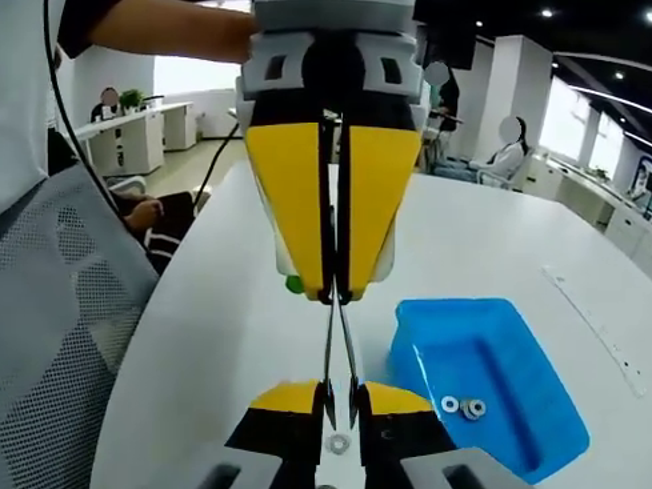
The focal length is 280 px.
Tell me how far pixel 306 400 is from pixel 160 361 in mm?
183

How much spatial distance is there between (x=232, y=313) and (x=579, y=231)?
94.0 centimetres

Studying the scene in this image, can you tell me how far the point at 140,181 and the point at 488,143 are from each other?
13.850 ft

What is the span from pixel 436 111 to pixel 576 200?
6.485ft

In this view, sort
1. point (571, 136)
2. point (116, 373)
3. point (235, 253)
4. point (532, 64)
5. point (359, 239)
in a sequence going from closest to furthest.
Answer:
point (359, 239)
point (116, 373)
point (235, 253)
point (532, 64)
point (571, 136)

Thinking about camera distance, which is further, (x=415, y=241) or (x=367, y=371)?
(x=415, y=241)

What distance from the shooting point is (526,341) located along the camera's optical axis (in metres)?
0.191

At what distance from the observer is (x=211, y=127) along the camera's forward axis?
12.785 feet

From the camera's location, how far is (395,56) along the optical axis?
10.0cm

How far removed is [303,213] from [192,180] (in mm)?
2862

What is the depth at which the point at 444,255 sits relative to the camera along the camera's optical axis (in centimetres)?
38.9

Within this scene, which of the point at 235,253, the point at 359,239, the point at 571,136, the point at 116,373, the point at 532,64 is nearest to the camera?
the point at 359,239

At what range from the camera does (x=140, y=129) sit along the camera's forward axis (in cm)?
247.4

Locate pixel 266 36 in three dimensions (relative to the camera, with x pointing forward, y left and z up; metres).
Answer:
(0.106, 0.031, 0.100)

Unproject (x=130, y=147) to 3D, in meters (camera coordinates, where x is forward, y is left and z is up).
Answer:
(2.550, 2.293, 1.147)

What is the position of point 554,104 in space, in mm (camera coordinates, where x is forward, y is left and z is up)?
(3168, -3824, 2484)

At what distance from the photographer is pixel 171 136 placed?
3.363 meters

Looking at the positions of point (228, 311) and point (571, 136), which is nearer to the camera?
point (228, 311)

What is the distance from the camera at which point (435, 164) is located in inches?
85.73

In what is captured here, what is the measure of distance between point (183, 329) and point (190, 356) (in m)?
0.033

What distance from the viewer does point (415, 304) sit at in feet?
0.709

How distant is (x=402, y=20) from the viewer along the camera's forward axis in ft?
0.328

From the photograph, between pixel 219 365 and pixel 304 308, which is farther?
pixel 304 308
